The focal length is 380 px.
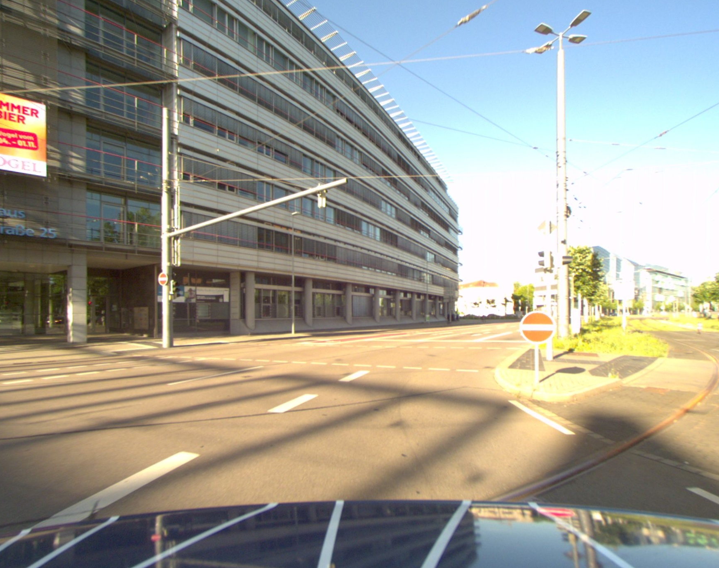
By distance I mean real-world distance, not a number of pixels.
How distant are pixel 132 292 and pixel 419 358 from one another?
1948cm

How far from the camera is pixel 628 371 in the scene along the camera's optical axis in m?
9.60

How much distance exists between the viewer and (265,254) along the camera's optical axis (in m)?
25.3

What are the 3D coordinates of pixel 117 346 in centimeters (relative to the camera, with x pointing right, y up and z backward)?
(-1219, -310, -1805)

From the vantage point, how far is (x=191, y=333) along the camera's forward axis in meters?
23.0

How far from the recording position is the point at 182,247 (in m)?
20.7

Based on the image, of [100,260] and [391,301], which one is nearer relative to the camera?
[100,260]

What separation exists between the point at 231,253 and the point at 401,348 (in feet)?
41.2

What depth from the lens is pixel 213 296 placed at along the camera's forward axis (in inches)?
955

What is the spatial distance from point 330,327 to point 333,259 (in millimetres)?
5853

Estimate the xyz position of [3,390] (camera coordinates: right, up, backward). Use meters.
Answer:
(-7.90, -2.35, -7.74)

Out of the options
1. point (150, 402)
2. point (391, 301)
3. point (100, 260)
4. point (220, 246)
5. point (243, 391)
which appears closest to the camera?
point (150, 402)

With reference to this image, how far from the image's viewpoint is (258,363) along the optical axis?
38.9 feet

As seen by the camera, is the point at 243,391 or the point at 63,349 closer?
the point at 243,391

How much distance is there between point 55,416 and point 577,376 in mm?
10432

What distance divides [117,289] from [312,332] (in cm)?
1354

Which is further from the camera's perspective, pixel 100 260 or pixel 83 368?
pixel 100 260

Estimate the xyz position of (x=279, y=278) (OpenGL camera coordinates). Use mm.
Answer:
(-6114, 403, -28131)

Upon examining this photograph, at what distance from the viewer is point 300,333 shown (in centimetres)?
2753

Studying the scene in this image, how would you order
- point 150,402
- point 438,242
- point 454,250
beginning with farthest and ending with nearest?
1. point 454,250
2. point 438,242
3. point 150,402

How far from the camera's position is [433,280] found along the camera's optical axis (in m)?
58.3

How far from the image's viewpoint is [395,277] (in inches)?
1750

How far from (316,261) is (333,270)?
2.38 meters
